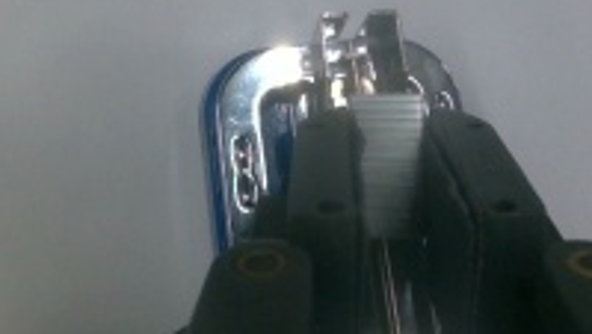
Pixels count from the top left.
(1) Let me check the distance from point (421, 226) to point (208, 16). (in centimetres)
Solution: About 8.5 centimetres
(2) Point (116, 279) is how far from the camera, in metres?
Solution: About 0.139 metres
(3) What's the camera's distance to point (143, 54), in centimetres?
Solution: About 14.9 centimetres
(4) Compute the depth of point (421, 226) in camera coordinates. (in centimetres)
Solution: About 9.1 centimetres
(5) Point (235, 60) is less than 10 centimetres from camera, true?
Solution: No
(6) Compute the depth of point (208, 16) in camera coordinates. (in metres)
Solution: About 0.153 metres
